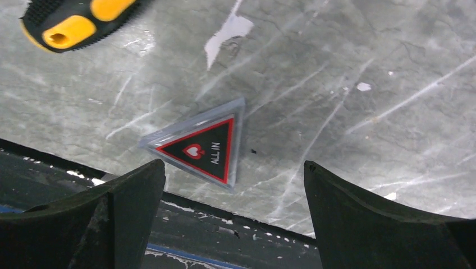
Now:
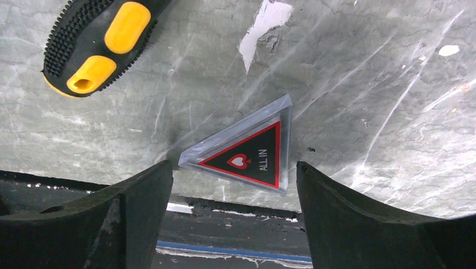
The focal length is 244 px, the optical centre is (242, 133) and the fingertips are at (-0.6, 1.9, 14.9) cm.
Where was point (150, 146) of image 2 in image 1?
[105, 120]
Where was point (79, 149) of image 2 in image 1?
[30, 110]
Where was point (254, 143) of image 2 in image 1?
[208, 135]
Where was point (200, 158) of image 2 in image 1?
[158, 143]
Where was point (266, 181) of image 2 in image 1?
[217, 175]
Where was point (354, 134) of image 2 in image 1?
[290, 143]
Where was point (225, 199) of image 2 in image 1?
[168, 189]
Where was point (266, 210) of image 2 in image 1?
[204, 207]
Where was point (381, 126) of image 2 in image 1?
[312, 140]
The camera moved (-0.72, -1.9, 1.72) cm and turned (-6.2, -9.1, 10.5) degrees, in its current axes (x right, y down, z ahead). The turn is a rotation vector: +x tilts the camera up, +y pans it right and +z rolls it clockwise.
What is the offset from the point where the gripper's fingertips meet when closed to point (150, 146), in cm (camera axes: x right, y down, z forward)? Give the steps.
In image 1: (105, 120)
Lens distortion: small
With the camera's turn undone = (105, 120) rotated by (6.2, 9.1, -10.5) degrees = (149, 116)
Shift in y = 116 − 146 = -30 px
Pixels from centre = 116 − 133 = -17 px
Depth = (focal length × move down − pixels from centre × move ahead) / shift = (244 × (-1.9) − (-17) × 1.72) / (-30) = (-463.6 − (-29.24)) / (-30) = -434.36 / (-30) = 14.5 cm
Right of the camera = (x − centre x) × depth / focal length = (150 − 242) × 14.5 / 244 = -5.5 cm
Down from the camera = (y − centre y) × depth / focal length = (146 − 133) × 14.5 / 244 = 0.8 cm
From the fingertips = (right, down, depth) − fingertips = (-5.5, 0.8, 14.5) − (-0.6, 1.9, 14.9) = (-4.9, -1.1, -0.4) cm
Between the fingers? maybe
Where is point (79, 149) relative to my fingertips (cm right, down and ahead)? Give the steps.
In image 1: (30, 110)
Lens distortion: small
With the camera's turn undone = (30, 110) rotated by (6.2, 9.1, -10.5) degrees = (86, 119)
Shift in y = 119 − 149 = -30 px
Pixels from centre = 119 − 133 = -14 px
Depth = (focal length × move down − pixels from centre × move ahead) / shift = (244 × (-1.9) − (-14) × 1.72) / (-30) = (-463.6 − (-24.08)) / (-30) = -439.52 / (-30) = 14.7 cm
Right of the camera = (x − centre x) × depth / focal length = (79 − 242) × 14.7 / 244 = -9.8 cm
Down from the camera = (y − centre y) × depth / focal length = (149 − 133) × 14.7 / 244 = 1.0 cm
From the fingertips = (right, down, depth) − fingertips = (-9.8, 1.0, 14.7) − (-0.6, 1.9, 14.9) = (-9.2, -0.9, -0.2) cm
Between the fingers? no
